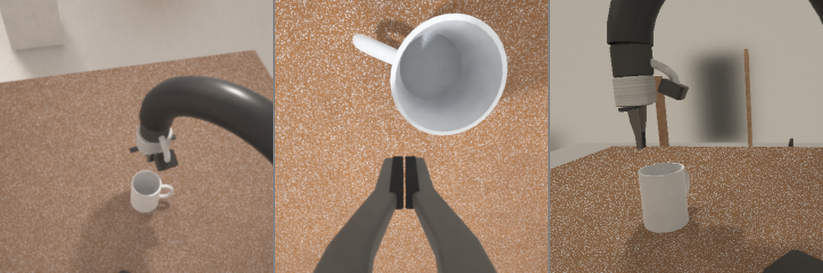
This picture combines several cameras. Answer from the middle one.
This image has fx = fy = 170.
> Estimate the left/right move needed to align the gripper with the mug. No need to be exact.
right 5 cm
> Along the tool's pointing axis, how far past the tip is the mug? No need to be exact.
12 cm
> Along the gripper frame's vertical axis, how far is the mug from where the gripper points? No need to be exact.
up 4 cm
